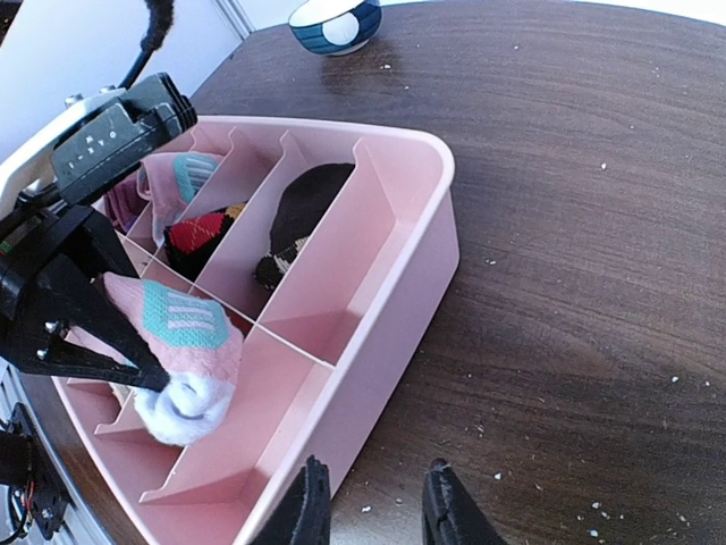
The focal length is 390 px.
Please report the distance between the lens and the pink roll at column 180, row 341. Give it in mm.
149 mm or so.
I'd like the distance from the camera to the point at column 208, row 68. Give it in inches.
About 24 in from the camera.
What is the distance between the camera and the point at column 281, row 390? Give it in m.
Somewhere near 0.21 m.
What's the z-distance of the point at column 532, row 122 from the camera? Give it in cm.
27 cm or so.
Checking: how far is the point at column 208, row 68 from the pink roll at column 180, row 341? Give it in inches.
Looks like 26 in.
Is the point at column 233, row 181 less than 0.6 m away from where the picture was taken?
Yes
